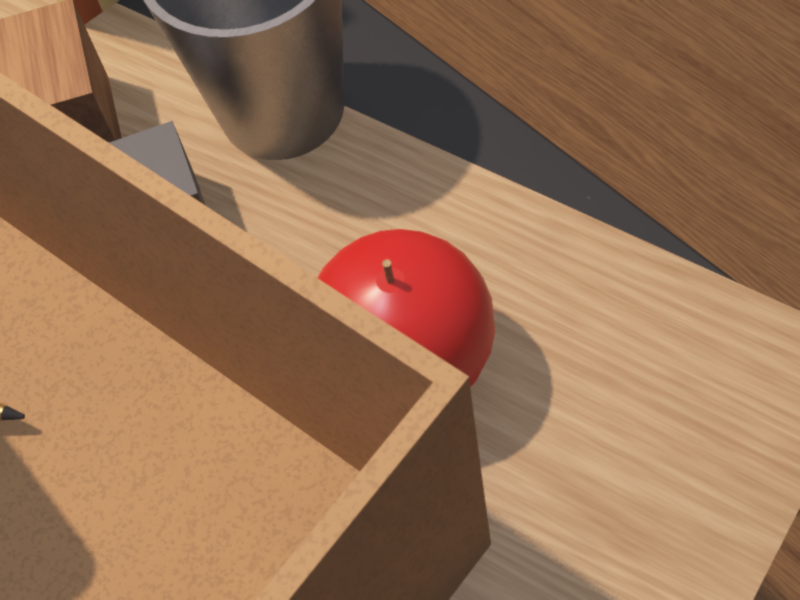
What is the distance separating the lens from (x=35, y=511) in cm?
43.7

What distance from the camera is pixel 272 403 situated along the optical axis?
43.9 centimetres

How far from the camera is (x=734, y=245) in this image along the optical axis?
1285mm

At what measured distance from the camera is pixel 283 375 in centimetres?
40.2

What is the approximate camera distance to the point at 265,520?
427 millimetres

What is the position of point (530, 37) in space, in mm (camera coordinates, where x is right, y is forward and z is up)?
(138, 1432, 278)

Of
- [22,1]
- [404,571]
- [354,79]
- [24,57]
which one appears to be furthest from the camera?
[22,1]

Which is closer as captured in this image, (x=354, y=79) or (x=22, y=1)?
(x=354, y=79)

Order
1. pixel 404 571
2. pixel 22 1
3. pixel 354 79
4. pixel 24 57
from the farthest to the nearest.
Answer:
1. pixel 22 1
2. pixel 354 79
3. pixel 24 57
4. pixel 404 571

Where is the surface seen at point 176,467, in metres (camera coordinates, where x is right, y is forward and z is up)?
(-0.073, 0.439, -0.054)

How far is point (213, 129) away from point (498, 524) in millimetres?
189

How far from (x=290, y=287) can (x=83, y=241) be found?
0.13 m

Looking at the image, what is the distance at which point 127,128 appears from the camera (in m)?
0.51

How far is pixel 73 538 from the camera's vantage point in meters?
0.43

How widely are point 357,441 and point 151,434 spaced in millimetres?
81

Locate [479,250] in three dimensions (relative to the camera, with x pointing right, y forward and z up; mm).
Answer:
(28, 471, 17)

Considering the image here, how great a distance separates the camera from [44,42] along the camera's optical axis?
0.48m

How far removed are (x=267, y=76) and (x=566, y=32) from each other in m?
1.03

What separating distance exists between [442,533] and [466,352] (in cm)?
6.3

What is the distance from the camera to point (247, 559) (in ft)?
1.38

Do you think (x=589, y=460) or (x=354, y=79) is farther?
(x=354, y=79)
